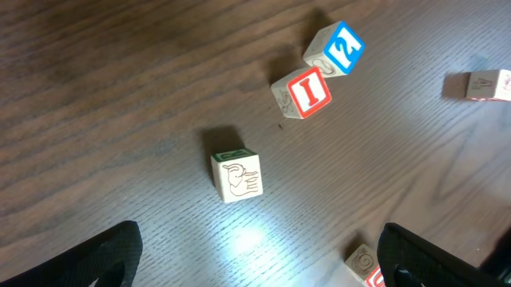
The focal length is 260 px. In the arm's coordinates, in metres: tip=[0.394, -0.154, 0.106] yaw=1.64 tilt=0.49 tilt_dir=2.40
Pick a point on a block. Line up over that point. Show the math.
Block: at (236, 167)
Going straight down, the gripper lands at: (202, 169)
Offset right in the image ≈ 0.019 m
Offset up in the image ≈ 0.007 m
Image right, in the arm's axes = (cos(yaw), sin(yaw)) = (cos(1.64), sin(1.64)) = (-0.069, 0.998)
Image up, in the arm's axes = (-sin(yaw), cos(yaw)) = (-0.998, -0.069)
Move = offset right · image right + offset up · image up = 0.019 · (-0.069, 0.998) + 0.007 · (-0.998, -0.069) = (-0.008, 0.018) m
Goal = tip + move = (0.394, -0.154) + (-0.008, 0.018) = (0.386, -0.136) m
Distance to move = √((-0.008)² + 0.018²) = 0.01970 m
Lined up already (within 0.02 m)? 0.01970 < 0.02, so yes
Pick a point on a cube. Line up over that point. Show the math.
Cube: at (336, 48)
Going straight down, the gripper lands at: (202, 169)
Offset right in the image ≈ 0.096 m
Offset up in the image ≈ 0.093 m
Image right, in the arm's axes = (cos(yaw), sin(yaw)) = (cos(1.64), sin(1.64)) = (-0.069, 0.998)
Image up, in the arm's axes = (-sin(yaw), cos(yaw)) = (-0.998, -0.069)
Move = offset right · image right + offset up · image up = 0.096 · (-0.069, 0.998) + 0.093 · (-0.998, -0.069) = (-0.099, 0.089) m
Goal = tip + move = (0.394, -0.154) + (-0.099, 0.089) = (0.295, -0.065) m
Distance to move = √((-0.099)² + 0.089²) = 0.133 m
Lined up already (within 0.02 m)? 0.133 ≥ 0.02, so no
